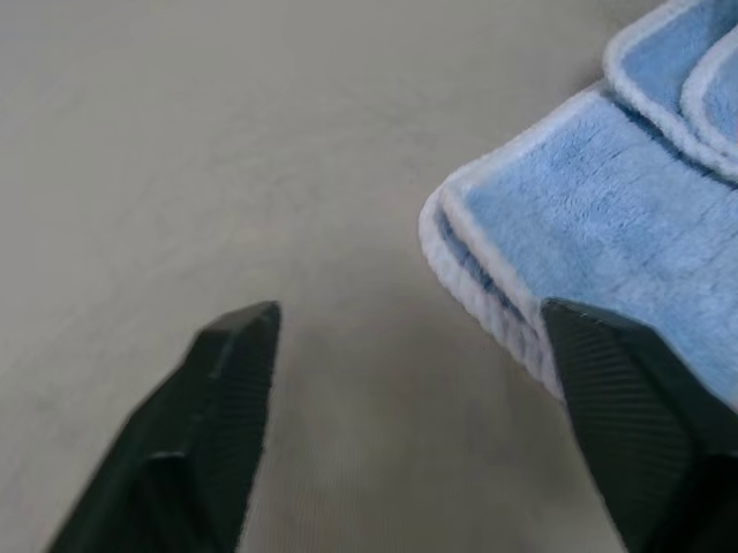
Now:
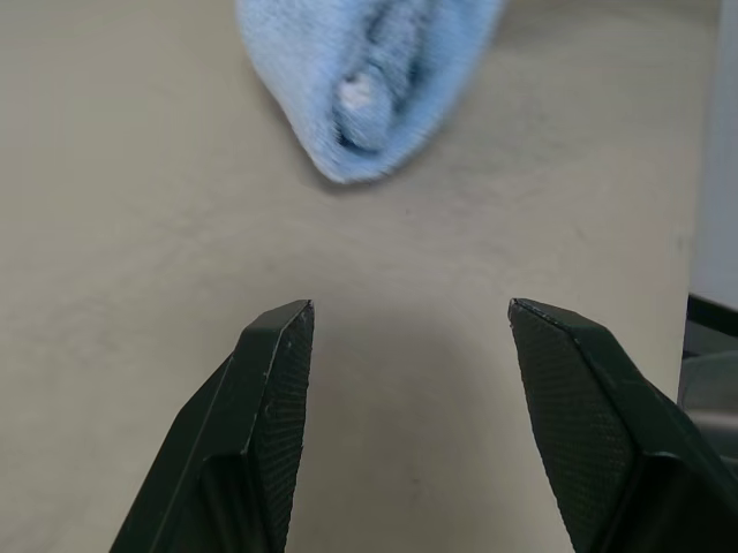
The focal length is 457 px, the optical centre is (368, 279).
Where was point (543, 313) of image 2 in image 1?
on the gripper
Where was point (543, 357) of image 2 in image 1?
on the gripper
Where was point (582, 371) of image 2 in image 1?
on the gripper
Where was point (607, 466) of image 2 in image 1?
on the gripper
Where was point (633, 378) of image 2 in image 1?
on the gripper
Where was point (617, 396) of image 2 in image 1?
on the gripper
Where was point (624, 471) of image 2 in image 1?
on the gripper
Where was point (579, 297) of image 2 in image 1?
out of view
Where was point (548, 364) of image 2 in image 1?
on the gripper
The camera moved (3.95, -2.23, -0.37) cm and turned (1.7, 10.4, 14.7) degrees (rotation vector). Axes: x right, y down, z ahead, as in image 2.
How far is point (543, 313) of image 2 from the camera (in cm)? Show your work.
Match in image 1: it moves with the camera, so can't triangulate
Estimated depth ≈ 8.7 cm
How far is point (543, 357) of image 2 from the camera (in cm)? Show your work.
Match in image 1: it moves with the camera, so can't triangulate
Estimated depth ≈ 8.5 cm
